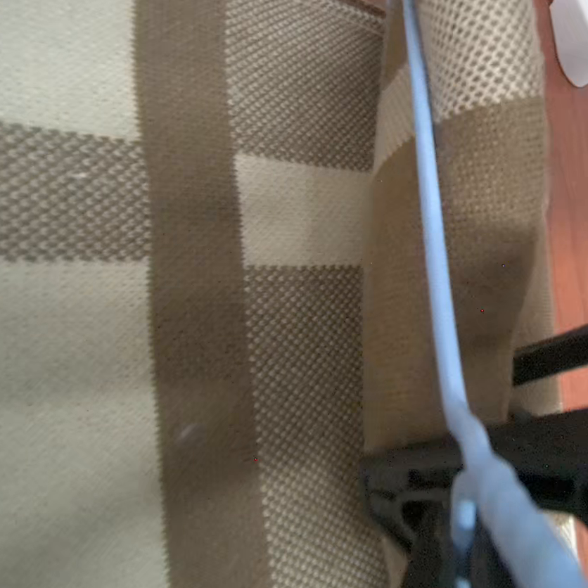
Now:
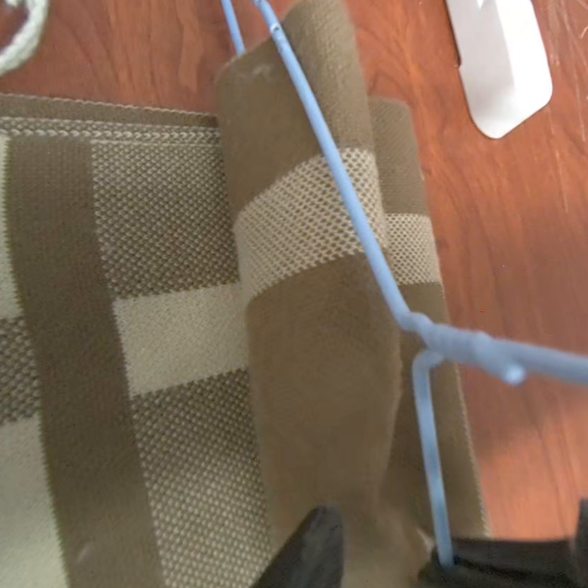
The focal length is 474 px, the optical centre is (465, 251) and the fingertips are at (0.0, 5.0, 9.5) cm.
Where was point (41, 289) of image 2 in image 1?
[164, 117]
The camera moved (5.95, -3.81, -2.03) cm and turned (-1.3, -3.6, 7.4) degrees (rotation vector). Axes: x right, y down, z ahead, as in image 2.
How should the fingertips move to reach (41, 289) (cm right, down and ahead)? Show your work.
Match in image 1: (164, 117)
Lens distortion: small
With the camera's turn undone = (164, 117) rotated by (1.3, 3.6, -7.4) degrees = (188, 147)
Parallax in x = 188 - 41 = 147 px
Pixels from centre = 188 - 465 = -277 px
Depth = (focal length * move right - pixels from centre * move ahead) / parallax = (474 * 5.95 - (-277) * (-2.03)) / 147 = (2820.3 - 562.31) / 147 = 2257.99 / 147 = 15.4 cm
Right of the camera = (x - centre x) * depth / focal length = (41 - 465) * 15.4 / 474 = -13.8 cm
Down from the camera = (y - centre y) * depth / focal length = (289 - 251) * 15.4 / 474 = 1.2 cm
From the fingertips = (right, down, depth) - fingertips = (-13.8, 1.2, 15.4) - (0.0, 5.0, 9.5) = (-13.8, -3.8, 5.9) cm
Would the fingertips close on that exact spot? no
